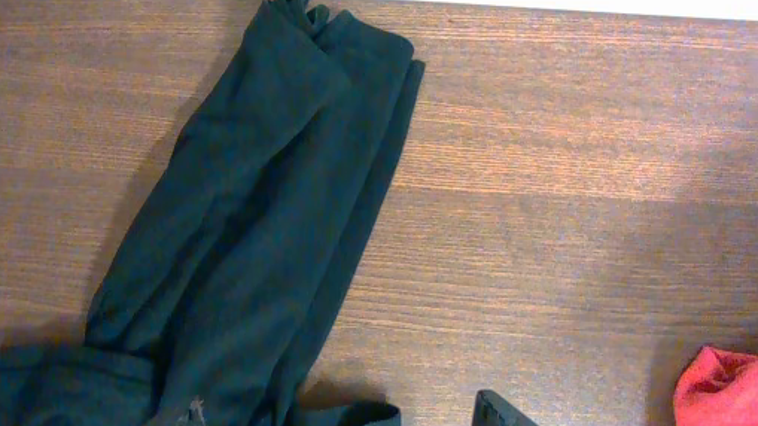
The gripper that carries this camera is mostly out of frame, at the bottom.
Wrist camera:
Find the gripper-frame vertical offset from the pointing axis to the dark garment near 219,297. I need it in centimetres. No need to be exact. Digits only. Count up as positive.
-10
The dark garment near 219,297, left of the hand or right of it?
left
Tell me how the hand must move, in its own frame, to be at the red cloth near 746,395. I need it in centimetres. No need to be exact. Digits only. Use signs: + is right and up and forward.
[+27, -16, +17]
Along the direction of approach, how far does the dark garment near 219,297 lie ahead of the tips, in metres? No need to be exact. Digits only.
0.21
